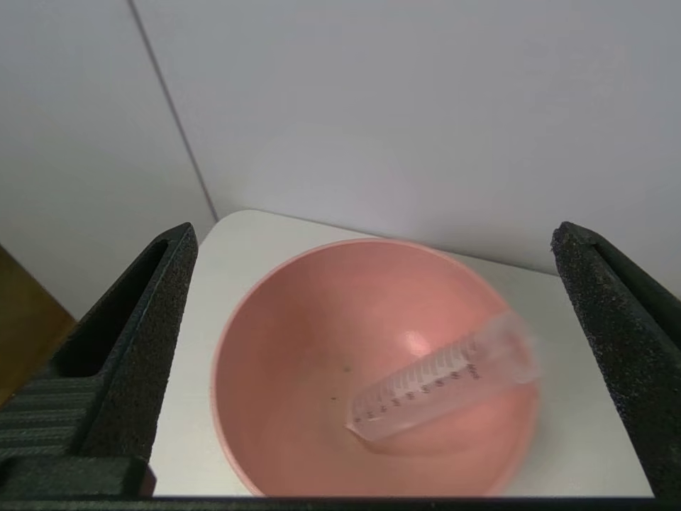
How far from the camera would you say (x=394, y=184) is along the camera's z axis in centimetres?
31.6

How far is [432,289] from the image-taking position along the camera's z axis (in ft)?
0.877

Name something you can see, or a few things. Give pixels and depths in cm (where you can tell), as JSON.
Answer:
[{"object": "clear graduated tube", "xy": [441, 387]}, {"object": "bowl", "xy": [286, 368], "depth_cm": 26.7}]

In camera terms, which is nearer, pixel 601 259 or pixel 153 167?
pixel 601 259

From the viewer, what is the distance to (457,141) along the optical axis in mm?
272

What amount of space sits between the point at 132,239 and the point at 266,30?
33.3cm

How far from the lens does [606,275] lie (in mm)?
96

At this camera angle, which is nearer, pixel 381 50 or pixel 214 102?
pixel 381 50

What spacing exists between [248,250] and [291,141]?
0.321 ft

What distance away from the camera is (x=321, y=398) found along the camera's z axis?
0.272 meters

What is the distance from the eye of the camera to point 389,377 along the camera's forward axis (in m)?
0.262

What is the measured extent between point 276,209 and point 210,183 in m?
0.060

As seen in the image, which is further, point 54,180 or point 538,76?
point 54,180

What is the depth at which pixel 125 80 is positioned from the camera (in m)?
0.318

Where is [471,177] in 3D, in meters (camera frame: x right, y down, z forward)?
(0.083, -0.050, 0.289)

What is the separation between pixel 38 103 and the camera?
1.201 ft

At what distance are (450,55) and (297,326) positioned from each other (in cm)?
17.1

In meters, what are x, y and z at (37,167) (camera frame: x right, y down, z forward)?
(-0.301, -0.087, 0.448)
